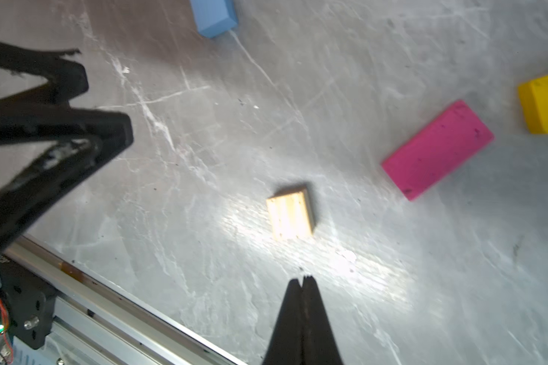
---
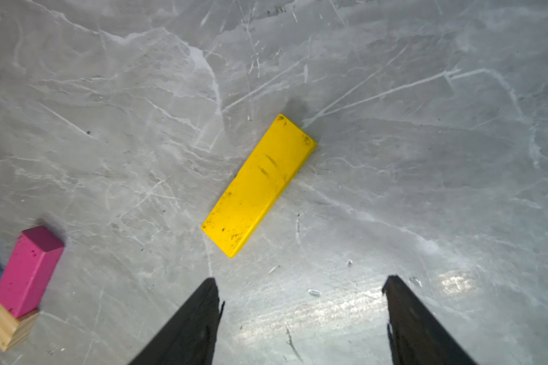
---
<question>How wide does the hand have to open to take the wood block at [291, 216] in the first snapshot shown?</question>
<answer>3.1 centimetres</answer>
